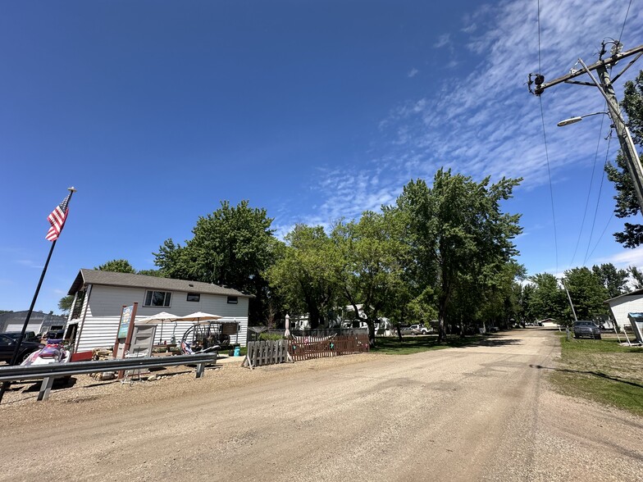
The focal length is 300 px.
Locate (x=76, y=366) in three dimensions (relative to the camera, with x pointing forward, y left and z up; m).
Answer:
(8.43, 6.97, -3.59)

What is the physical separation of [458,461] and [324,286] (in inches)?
929

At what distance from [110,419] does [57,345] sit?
16.3ft

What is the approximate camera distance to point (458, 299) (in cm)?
3794

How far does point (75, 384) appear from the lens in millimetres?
9922

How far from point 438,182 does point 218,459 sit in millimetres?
31117

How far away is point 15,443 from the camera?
4988mm

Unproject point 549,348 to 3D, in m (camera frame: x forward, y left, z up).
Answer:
(22.31, -17.22, -8.13)

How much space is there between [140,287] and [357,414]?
20.6 metres

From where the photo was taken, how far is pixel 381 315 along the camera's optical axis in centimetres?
2805

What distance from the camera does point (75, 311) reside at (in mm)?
23000

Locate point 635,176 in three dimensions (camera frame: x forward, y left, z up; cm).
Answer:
(858, -909, 187)

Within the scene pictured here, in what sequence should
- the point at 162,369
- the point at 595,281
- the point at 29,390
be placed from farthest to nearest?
the point at 595,281 → the point at 162,369 → the point at 29,390

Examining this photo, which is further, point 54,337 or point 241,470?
point 54,337

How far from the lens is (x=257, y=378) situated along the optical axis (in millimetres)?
11008

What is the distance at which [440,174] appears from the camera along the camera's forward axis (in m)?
30.8

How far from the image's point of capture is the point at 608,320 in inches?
2736

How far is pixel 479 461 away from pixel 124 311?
13216mm

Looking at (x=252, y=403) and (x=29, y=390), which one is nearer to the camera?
(x=252, y=403)

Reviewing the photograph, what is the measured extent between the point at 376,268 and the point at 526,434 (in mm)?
19072

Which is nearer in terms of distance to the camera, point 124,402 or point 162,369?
point 124,402

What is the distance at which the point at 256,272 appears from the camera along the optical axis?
39.9 metres

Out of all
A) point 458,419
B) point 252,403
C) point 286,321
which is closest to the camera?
point 458,419
